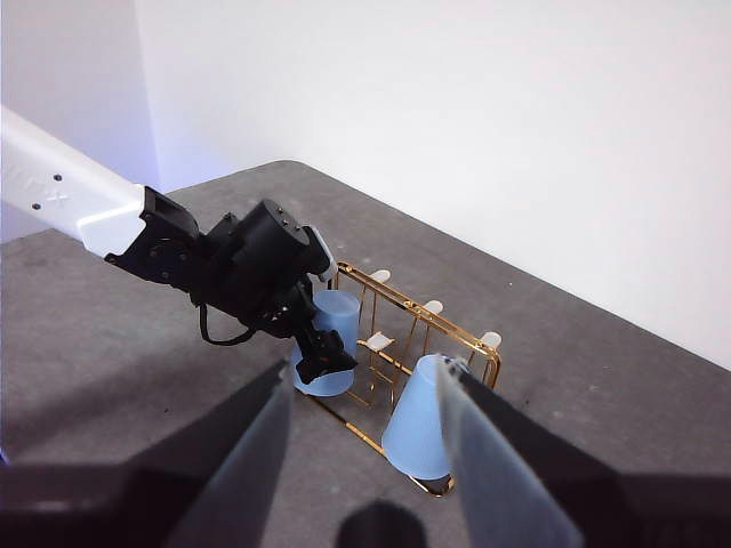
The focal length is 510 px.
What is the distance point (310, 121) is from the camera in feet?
3.65

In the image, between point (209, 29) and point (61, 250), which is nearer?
point (61, 250)

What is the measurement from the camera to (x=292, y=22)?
3.343ft

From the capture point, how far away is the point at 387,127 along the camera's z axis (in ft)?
3.25

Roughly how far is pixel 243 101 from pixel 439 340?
790mm

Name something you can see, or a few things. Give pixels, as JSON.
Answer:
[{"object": "rack", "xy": [417, 325]}]

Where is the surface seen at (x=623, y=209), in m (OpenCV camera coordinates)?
(0.373, -0.095, 0.776)

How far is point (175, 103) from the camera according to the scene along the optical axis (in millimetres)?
1395

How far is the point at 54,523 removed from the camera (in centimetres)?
5.3

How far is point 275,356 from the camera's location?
70.0cm

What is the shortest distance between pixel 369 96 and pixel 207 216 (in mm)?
381

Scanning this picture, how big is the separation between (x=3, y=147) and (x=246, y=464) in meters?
0.34

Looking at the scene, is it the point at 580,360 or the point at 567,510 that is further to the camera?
the point at 580,360

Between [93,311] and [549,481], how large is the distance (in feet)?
2.56

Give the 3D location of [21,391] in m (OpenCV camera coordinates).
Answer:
(-0.419, 0.141, 0.612)

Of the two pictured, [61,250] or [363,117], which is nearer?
[61,250]

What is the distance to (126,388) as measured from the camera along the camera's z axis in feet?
2.07

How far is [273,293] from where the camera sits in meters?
0.45
